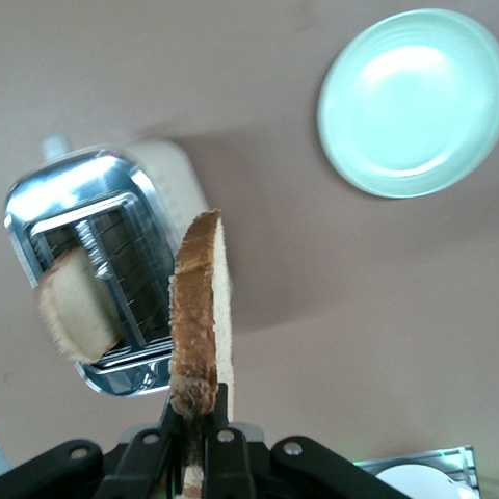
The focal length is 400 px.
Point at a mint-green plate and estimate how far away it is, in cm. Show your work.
Pixel: (414, 104)
Opposite edges: (375, 24), (454, 182)
Size in pixels = sqrt((454 - 375)^2 + (182 - 24)^2) = 177 px
Actual size: about 20.1 cm
Distance = focal length * actual size / size in pixels = 400 * 20.1 / 177 = 45.4 cm
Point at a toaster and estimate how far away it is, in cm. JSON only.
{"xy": [125, 203], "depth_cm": 35.5}
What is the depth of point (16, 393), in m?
0.670
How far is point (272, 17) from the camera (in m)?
0.456
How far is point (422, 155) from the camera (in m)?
0.478
